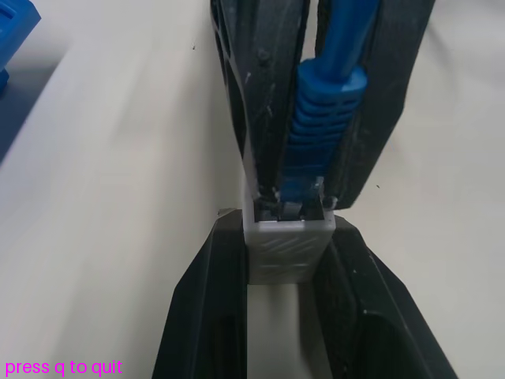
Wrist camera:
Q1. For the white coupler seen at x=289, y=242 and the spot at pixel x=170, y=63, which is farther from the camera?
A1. spot at pixel x=170, y=63

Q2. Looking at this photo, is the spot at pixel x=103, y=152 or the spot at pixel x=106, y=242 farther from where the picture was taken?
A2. spot at pixel x=103, y=152

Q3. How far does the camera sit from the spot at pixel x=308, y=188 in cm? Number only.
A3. 6.3

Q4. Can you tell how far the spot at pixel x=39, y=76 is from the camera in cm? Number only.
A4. 17.0

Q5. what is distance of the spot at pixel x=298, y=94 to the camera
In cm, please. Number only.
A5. 5.2

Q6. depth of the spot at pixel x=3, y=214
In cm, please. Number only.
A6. 12.0

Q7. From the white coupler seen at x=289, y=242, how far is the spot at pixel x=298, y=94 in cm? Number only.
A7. 3.4

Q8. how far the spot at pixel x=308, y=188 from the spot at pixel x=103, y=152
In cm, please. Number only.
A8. 10.9

